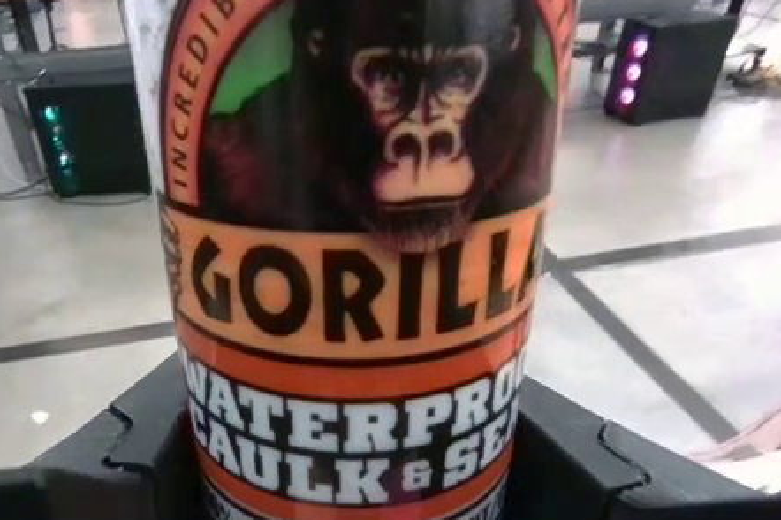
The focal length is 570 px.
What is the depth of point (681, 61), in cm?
277.4
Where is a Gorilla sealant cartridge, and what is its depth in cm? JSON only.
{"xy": [350, 73], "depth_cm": 4.9}
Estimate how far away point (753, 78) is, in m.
3.24
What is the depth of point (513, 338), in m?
0.07
